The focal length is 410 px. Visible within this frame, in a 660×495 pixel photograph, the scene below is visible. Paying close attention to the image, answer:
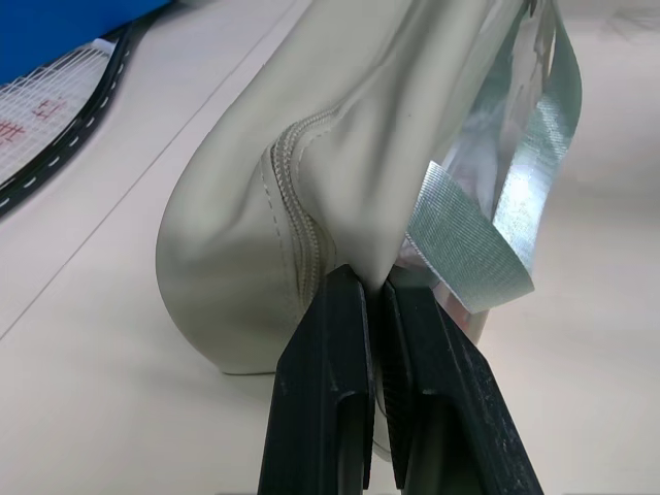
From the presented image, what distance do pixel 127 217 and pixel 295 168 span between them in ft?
0.883

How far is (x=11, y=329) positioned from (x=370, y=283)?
11.92 inches

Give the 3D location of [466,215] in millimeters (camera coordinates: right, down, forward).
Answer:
(35, -9, 106)

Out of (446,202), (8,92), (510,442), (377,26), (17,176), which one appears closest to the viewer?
(510,442)

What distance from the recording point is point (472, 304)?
4.77 inches

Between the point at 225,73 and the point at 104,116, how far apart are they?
127 mm

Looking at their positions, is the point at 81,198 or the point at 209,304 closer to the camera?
the point at 209,304

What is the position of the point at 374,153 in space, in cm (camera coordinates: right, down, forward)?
(1.0, -2.2, 9.4)

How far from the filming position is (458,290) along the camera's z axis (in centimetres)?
11.6

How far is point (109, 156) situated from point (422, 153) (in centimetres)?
35.7

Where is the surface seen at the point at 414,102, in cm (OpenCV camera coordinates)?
(2.0, -3.6, 9.8)

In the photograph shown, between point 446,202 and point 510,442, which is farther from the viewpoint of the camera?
point 446,202

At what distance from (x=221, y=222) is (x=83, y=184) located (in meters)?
0.312

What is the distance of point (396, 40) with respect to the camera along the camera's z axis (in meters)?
0.122

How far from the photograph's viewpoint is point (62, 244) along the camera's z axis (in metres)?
0.313

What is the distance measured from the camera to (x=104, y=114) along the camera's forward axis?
400 millimetres

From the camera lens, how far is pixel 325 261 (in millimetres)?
100

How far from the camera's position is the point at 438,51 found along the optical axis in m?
0.107

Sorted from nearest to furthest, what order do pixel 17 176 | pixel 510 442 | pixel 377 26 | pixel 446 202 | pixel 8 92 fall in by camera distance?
pixel 510 442, pixel 446 202, pixel 377 26, pixel 17 176, pixel 8 92

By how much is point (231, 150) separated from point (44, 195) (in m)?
0.322

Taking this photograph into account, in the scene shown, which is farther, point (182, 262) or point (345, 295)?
point (182, 262)

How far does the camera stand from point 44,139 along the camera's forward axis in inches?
15.24

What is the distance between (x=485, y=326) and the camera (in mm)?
222
